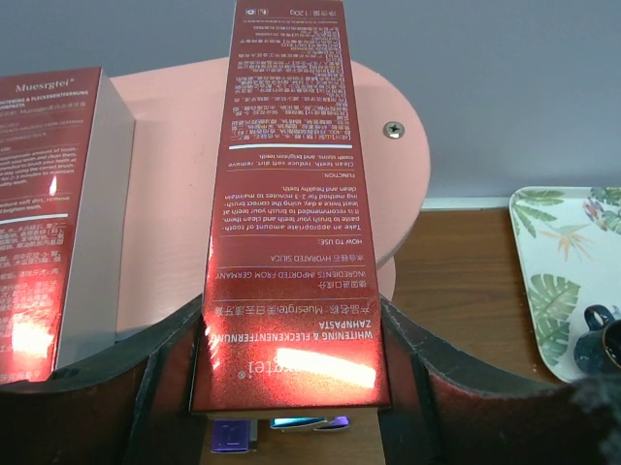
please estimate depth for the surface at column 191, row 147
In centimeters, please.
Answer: 22.8 centimeters
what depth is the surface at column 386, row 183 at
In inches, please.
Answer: 8.1 inches
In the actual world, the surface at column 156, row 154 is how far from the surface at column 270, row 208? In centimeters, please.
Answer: 13.5 centimeters
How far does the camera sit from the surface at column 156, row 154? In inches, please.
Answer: 9.0 inches
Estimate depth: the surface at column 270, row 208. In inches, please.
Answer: 5.0 inches
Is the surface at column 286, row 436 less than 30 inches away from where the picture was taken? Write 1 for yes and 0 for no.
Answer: 1
